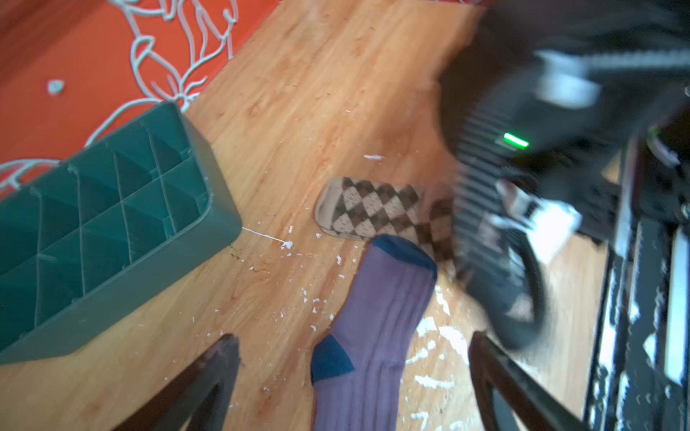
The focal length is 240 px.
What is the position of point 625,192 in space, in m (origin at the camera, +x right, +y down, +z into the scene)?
(0.324, -0.017, 0.284)

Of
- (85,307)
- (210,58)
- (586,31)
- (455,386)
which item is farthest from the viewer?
(210,58)

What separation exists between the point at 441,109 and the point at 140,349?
43.5 centimetres

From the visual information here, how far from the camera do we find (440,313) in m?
0.27

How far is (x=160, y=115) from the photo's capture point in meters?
0.38

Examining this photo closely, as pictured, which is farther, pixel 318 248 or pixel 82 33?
pixel 82 33

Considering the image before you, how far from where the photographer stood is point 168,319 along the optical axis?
1.065 feet

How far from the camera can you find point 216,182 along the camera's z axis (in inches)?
13.23

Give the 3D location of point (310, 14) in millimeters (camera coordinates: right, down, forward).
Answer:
(-93, -420, 560)

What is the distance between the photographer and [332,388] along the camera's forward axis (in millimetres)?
247

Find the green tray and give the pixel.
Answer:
[130, 287]

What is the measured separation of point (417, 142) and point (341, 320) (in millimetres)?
255

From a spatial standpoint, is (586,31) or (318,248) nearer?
(586,31)

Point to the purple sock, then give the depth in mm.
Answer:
(381, 310), 270 mm

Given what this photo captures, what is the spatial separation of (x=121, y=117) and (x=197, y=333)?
0.40 metres

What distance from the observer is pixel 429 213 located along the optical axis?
31.6cm

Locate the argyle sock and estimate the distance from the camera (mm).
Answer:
(373,208), 334 mm

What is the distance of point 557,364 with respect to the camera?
0.23 metres

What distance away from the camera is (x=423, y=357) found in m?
0.26

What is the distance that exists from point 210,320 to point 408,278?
0.851 ft
